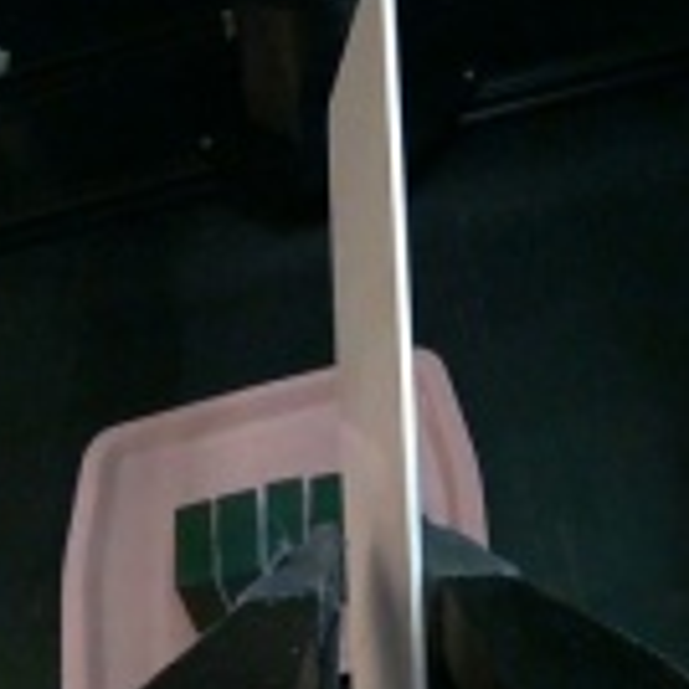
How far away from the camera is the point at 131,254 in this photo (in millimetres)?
596

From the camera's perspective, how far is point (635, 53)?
0.60 m

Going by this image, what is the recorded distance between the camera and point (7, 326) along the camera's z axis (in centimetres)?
56.9

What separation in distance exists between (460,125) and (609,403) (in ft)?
0.74

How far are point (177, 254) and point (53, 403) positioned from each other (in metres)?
0.12

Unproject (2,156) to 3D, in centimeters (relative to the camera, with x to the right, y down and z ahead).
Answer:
(-28.5, -11.6, 68.1)

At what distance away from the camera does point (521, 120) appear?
24.15 inches

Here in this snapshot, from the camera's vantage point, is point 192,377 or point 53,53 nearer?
point 192,377

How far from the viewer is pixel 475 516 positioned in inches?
16.01

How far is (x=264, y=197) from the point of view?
583 millimetres

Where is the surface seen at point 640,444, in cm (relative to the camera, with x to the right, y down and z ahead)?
(15.7, 4.0, 42.9)

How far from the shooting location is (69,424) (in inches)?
19.76

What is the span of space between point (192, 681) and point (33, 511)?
0.41 m

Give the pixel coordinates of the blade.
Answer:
(388,269)

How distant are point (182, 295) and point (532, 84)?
277 mm

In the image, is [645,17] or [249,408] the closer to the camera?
[249,408]

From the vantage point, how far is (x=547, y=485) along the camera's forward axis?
0.42 metres

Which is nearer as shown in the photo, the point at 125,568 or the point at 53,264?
the point at 125,568
